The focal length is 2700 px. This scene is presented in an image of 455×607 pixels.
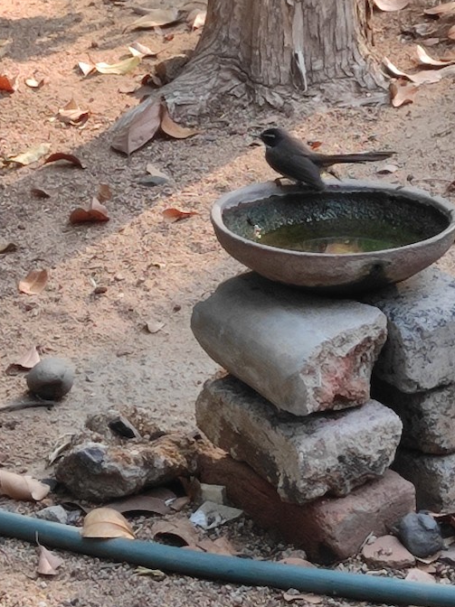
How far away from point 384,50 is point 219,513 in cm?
527

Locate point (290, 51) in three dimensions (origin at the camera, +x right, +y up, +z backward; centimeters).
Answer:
(26, 103, -1098)

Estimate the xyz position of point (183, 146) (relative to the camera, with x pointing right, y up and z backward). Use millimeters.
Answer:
(-179, 635, -10917)

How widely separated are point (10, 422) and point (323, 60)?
12.0 ft

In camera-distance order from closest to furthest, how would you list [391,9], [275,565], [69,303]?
[275,565] < [69,303] < [391,9]

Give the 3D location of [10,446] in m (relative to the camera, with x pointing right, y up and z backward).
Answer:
(-0.61, -0.40, -7.60)

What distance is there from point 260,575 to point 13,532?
2.38 feet

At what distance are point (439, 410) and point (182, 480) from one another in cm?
85

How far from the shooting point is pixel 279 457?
20.8ft

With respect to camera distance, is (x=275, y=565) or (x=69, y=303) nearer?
(x=275, y=565)

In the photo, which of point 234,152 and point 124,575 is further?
point 234,152

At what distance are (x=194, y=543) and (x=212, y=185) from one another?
13.0 ft

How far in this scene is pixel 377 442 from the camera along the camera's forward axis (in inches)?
249

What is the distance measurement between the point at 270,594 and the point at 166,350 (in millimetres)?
2558

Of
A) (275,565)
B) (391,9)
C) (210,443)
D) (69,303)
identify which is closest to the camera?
(275,565)

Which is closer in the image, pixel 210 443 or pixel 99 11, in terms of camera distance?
pixel 210 443

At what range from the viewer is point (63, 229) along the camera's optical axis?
33.1ft

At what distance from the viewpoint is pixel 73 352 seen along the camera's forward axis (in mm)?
8637

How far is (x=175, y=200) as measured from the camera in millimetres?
10302

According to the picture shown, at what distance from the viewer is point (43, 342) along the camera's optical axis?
8778 millimetres

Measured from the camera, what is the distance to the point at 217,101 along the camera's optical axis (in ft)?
36.4

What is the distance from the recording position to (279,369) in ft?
20.2

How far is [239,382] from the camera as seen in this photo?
680cm
